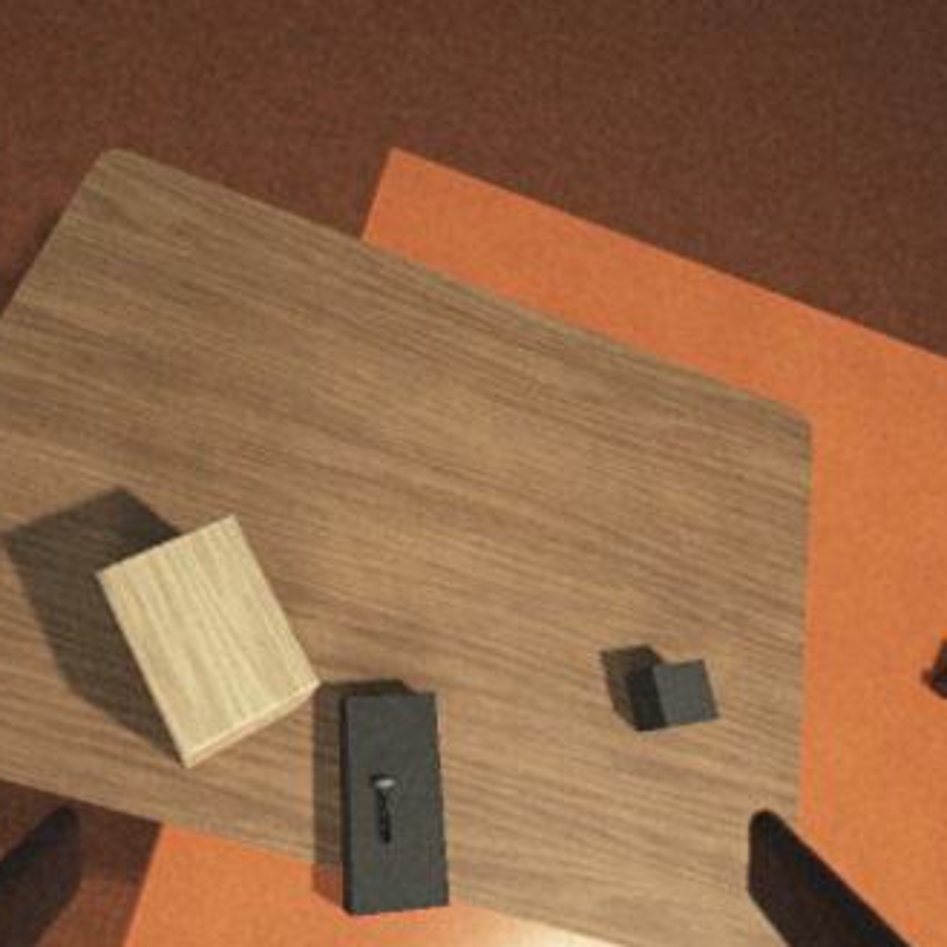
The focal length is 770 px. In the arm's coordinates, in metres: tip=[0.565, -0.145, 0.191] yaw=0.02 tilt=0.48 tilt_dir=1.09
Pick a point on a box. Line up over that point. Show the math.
Box: pixel (410, 767)
Going straight down, the gripper lands at: (277, 818)
Gap right in the picture ≈ 0.054 m
Gap up in the picture ≈ 0.021 m
Picture right, in the arm's axes = (cos(yaw), sin(yaw)) = (cos(0.02), sin(0.02)) = (1.000, 0.020)
Picture up, in the arm's axes = (-sin(yaw), cos(yaw)) = (-0.020, 1.000)
Move = gap right · picture right + gap up · picture up = 0.054 · (1.000, 0.020) + 0.021 · (-0.020, 1.000) = (0.054, 0.022) m
Target = tip + move = (0.565, -0.145) + (0.054, 0.022) = (0.619, -0.123) m
Length of the move = √(0.054² + 0.022²) = 0.058 m
Lined up before moving (within 0.02 m)? 0.058 ≥ 0.02, so no
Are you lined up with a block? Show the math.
Block: pixel (208, 637)
Going straight down, the gripper lands at: (277, 818)
Gap right in the picture ≈ -0.036 m
Gap up in the picture ≈ 0.062 m
Picture right, in the arm's axes = (cos(yaw), sin(yaw)) = (cos(0.02), sin(0.02)) = (1.000, 0.020)
Picture up, in the arm's axes = (-sin(yaw), cos(yaw)) = (-0.020, 1.000)
Move = gap right · picture right + gap up · picture up = -0.036 · (1.000, 0.020) + 0.062 · (-0.020, 1.000) = (-0.037, 0.061) m
Target = tip + move = (0.565, -0.145) + (-0.037, 0.061) = (0.528, -0.084) m
Length of the move = √((-0.037)² + 0.061²) = 0.071 m
Lined up (within 0.02 m)? 0.071 ≥ 0.02, so no
